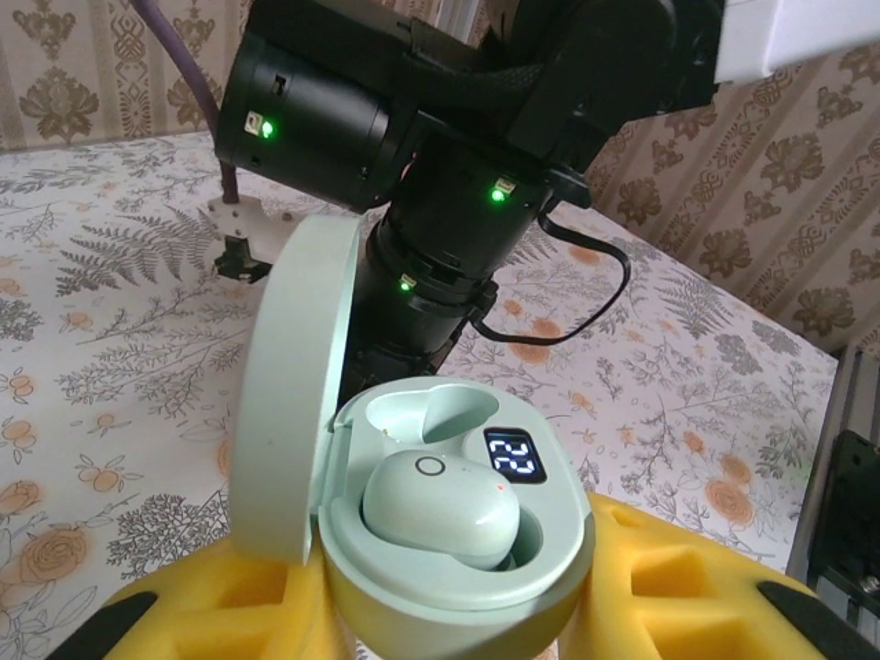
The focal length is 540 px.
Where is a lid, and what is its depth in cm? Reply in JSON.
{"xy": [289, 392], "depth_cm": 5.8}
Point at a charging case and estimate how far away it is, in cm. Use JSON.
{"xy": [307, 457], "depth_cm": 6.0}
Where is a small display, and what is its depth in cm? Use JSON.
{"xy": [514, 457], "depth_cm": 8.6}
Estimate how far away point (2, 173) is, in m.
0.459
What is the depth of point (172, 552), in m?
0.278
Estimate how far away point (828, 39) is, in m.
0.173
